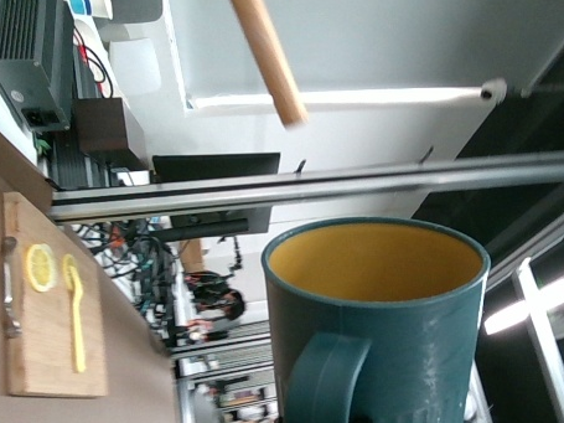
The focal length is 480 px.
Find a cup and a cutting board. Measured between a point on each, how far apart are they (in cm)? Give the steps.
Cup: at (357, 350), depth ≈ 12.7 cm
Cutting board: at (41, 369), depth ≈ 56.7 cm
Offset across the image ≈ 38.6 cm
Depth offset = 56.7 − 12.7 = 44.0 cm
Distance = √(offset across the image² + depth offset²) = √(38.6² + 44.0²) = 58.5 cm
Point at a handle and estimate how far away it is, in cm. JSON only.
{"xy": [327, 367], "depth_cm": 12.3}
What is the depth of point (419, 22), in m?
3.03
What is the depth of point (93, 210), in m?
0.71
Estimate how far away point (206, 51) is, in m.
2.78
